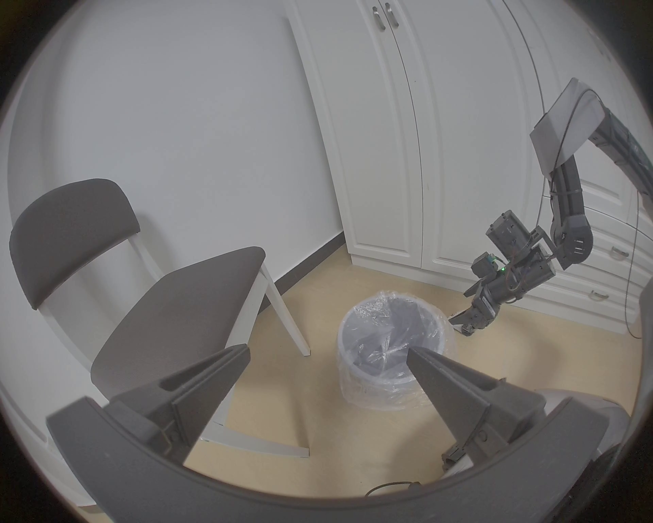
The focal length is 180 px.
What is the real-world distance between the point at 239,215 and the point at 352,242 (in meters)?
0.565

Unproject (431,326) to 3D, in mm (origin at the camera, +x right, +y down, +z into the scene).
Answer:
(235, 142, 347)

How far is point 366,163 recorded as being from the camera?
2.061 feet

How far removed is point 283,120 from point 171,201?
0.644m

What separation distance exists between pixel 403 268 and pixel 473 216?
0.398 metres

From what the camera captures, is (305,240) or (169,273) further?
(305,240)

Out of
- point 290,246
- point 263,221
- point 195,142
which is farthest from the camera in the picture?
point 290,246

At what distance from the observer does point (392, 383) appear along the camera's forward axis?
26.0 cm

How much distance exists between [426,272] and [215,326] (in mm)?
793

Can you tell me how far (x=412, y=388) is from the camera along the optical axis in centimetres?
25.3

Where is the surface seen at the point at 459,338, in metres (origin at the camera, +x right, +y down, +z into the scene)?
(0.461, 0.263, 0.494)

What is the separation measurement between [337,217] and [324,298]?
597mm

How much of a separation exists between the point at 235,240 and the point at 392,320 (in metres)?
0.677

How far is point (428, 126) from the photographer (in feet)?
1.363

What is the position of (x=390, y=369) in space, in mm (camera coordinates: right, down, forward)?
(118, 199, 286)

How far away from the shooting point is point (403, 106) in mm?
421

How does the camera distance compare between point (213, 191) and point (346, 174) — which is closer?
point (213, 191)

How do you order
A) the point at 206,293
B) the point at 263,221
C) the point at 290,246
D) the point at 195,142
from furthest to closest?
the point at 290,246, the point at 263,221, the point at 195,142, the point at 206,293

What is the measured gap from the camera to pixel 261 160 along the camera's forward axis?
0.711 meters

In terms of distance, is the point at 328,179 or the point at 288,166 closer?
the point at 288,166

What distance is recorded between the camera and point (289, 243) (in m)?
0.939

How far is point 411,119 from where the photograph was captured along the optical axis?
17.02 inches

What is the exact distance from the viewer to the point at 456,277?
24.90 inches
